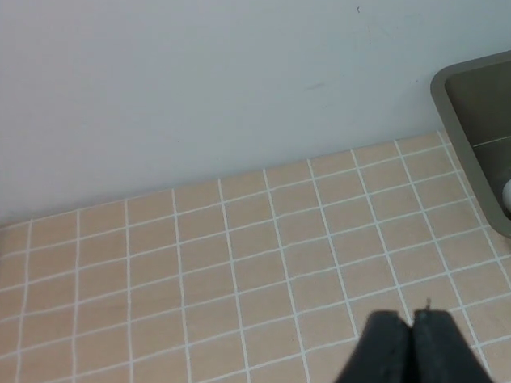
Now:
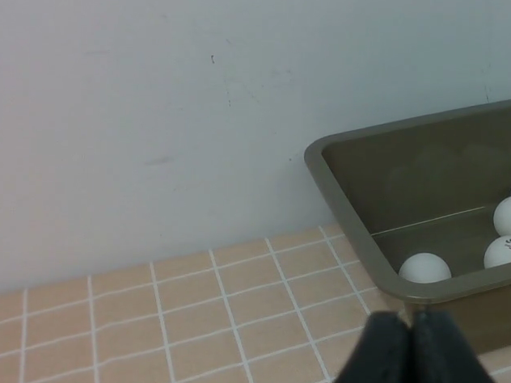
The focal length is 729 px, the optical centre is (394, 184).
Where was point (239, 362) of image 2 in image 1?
[382, 253]
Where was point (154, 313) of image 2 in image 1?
[316, 206]
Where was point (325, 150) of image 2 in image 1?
[447, 81]
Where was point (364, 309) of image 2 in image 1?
[474, 213]
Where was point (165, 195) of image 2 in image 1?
[319, 111]
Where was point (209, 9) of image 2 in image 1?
out of view
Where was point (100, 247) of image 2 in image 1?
[270, 148]
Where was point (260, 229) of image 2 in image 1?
[391, 133]
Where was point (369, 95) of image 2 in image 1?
[486, 31]
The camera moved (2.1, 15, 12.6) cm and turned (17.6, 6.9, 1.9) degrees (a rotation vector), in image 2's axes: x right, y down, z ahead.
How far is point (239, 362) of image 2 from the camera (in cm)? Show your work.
In image 1: (382, 253)
Lens distortion: small
Corrected for the turn = (382, 253) rotated by (-17.6, -6.9, -1.9) degrees = (295, 498)
Shift in y = 498 − 362 = 136 px
Pixels from centre = 498 − 184 = 314 px
Depth = (focal length × move down − pixels from centre × move ahead) ÷ shift = (729 × 15 − 314 × 12.6) ÷ 136 = (10935 − 3956.4) ÷ 136 = 6978.6 ÷ 136 = 51.3 cm
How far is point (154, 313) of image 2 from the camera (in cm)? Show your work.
In image 1: (316, 206)
Lens distortion: small
Corrected for the turn = (316, 206) rotated by (-17.6, -6.9, -1.9) degrees = (222, 447)
Shift in y = 447 − 313 = 134 px
Pixels from centre = 447 − 184 = 263 px
Depth = (focal length × move down − pixels from centre × move ahead) ÷ shift = (729 × 15 − 263 × 12.6) ÷ 134 = (10935 − 3313.8) ÷ 134 = 7621.2 ÷ 134 = 56.9 cm
